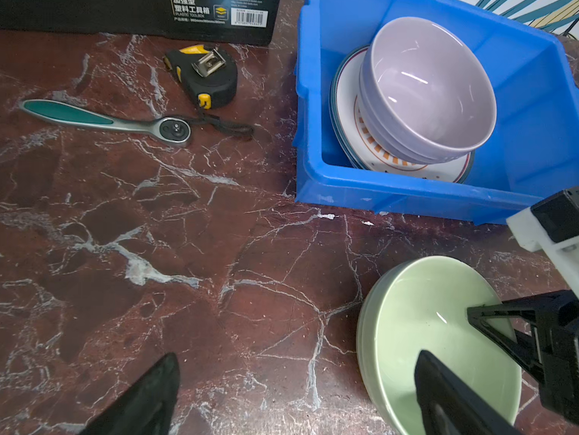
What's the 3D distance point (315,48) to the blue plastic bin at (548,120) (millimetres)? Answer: 347 mm.
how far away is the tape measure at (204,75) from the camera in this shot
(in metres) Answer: 0.275 m.
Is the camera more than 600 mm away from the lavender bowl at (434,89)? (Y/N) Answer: N.
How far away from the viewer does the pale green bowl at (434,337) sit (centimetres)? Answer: 27.8 cm.
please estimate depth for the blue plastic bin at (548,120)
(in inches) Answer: 13.3 in.
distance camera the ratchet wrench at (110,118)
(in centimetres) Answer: 26.4 cm.
